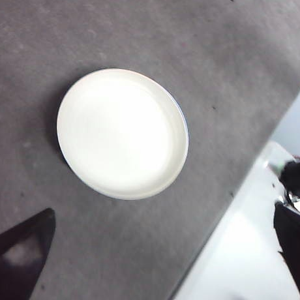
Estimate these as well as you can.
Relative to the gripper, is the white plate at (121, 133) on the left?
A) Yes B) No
A
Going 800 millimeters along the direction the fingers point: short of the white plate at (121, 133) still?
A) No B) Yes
A
